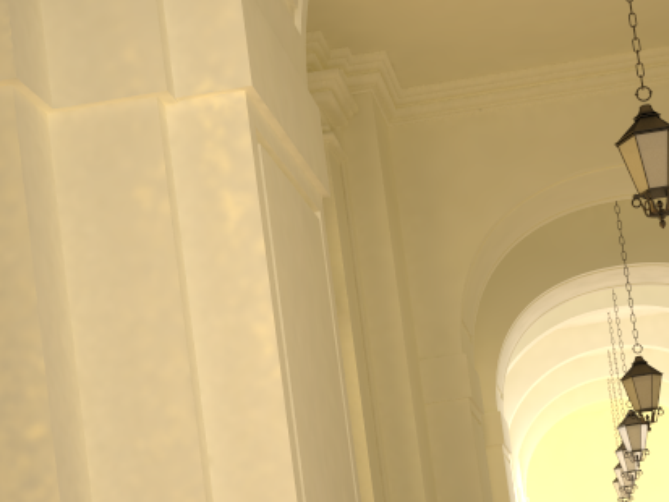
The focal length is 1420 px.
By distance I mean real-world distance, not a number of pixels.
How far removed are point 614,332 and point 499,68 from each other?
1393 centimetres

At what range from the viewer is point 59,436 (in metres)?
4.86

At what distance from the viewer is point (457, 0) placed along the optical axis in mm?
12302

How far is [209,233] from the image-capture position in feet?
17.4

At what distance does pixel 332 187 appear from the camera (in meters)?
12.4

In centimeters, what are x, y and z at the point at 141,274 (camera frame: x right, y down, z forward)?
(-68, 9, 519)

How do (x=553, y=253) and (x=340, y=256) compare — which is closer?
(x=340, y=256)

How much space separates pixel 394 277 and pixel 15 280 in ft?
26.6

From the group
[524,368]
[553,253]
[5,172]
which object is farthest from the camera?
[524,368]

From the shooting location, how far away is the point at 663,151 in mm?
9913

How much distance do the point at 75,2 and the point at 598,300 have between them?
61.1 ft

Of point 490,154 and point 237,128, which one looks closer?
point 237,128

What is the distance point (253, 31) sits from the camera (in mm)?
5561

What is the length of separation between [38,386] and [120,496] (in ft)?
1.62

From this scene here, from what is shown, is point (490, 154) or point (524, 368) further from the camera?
point (524, 368)

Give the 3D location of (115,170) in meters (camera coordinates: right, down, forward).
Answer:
(-0.77, -0.27, 5.30)

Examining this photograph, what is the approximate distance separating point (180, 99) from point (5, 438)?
140 centimetres

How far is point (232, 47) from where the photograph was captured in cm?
539

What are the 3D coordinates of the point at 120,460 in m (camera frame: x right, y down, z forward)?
(-0.75, 0.74, 5.06)

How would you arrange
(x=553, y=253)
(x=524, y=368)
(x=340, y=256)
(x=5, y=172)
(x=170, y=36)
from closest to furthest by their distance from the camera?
(x=5, y=172), (x=170, y=36), (x=340, y=256), (x=553, y=253), (x=524, y=368)

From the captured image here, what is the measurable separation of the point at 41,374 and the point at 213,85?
125 centimetres

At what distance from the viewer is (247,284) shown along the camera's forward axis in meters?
5.22

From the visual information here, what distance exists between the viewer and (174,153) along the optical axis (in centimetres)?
539
